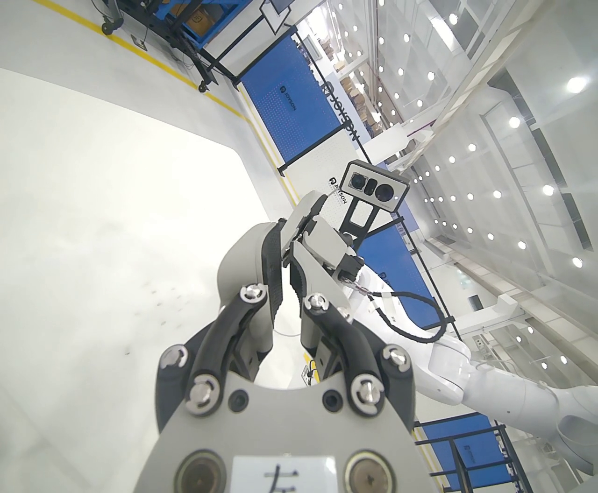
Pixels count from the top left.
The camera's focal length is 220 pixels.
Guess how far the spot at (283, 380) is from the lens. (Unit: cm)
The depth is 45.4 centimetres.
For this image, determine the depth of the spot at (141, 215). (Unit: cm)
Somewhere near 31.5 centimetres.
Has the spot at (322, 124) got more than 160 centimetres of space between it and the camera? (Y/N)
Y
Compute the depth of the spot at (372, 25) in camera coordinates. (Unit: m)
4.491 metres from the camera.
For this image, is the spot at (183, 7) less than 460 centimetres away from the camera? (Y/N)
Y
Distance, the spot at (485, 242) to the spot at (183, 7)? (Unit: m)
approx 7.226 metres
